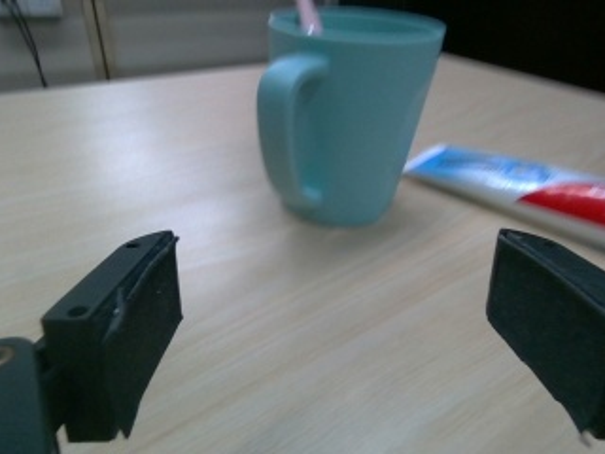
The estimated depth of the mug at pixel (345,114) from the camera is nineteen centimetres.
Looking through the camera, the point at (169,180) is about twenty-seven centimetres away.
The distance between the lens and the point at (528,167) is twenty-five centimetres.
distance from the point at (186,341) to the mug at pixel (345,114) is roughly twelve centimetres
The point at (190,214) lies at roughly twenty-three centimetres from the camera.
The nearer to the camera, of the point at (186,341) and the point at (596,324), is the point at (596,324).
